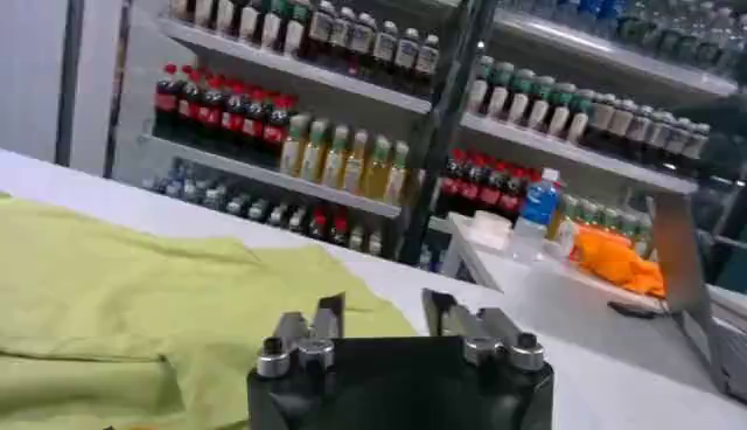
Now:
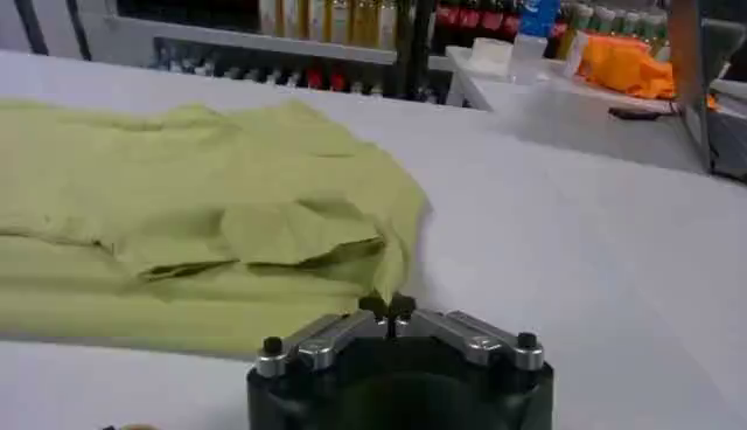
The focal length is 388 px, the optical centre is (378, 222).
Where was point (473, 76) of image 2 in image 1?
[477, 249]
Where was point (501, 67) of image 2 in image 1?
[500, 240]
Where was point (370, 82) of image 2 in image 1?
[370, 228]
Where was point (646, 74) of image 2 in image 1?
[634, 269]
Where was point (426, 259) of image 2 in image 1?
out of view
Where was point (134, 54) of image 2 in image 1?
[154, 167]
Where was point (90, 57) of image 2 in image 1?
[112, 165]
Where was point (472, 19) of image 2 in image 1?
[472, 191]
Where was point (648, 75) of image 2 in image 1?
[636, 271]
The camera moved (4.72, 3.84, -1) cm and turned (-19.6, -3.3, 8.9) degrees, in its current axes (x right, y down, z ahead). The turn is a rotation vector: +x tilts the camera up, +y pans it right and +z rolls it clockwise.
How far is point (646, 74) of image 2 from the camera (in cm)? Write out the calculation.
Match in image 1: (634, 269)
Lens distortion: small
With the camera's turn undone = (634, 269) rotated by (19.6, 3.3, -8.9) degrees = (671, 88)
Shift in x = 671 - 646 = 25 px
Pixels from centre = 671 - 378 = 293 px
Depth = (focal length * move right - pixels from centre * move ahead) / shift = (388 * 4.72 - 293 * (-1)) / 25 = (1831.36 - (-293)) / 25 = 2124.36 / 25 = 85.0 cm
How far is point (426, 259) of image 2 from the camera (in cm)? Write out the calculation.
Match in image 1: out of view, so can't triangulate
Depth: about 28.0 cm
